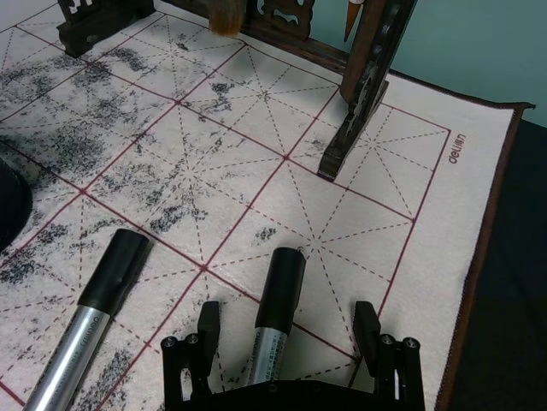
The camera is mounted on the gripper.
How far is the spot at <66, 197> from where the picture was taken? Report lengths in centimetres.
Roughly 21.5 centimetres from the viewpoint.
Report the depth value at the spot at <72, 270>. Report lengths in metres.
It's about 0.191 metres away.
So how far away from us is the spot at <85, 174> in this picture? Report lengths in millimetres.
Looks like 225 millimetres.
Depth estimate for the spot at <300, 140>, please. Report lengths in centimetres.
Approximately 25.2 centimetres.
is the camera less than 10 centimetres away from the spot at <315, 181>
nope
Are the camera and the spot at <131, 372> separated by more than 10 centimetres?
yep
